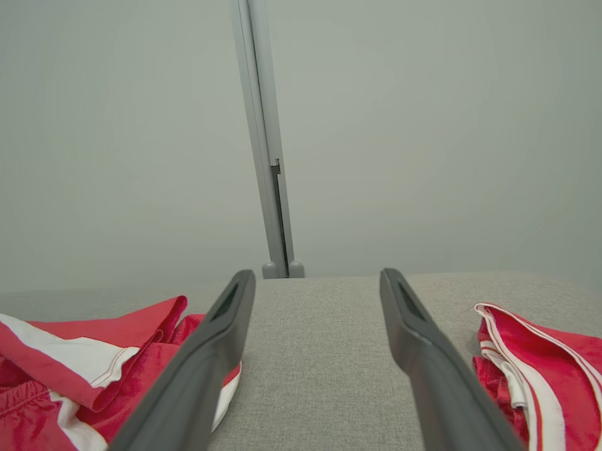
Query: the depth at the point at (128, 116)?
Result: 709 millimeters
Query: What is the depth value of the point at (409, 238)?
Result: 736 millimeters
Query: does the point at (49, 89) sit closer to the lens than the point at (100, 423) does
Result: No
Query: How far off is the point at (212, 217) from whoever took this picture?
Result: 773 millimeters
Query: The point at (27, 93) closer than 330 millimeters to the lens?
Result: No
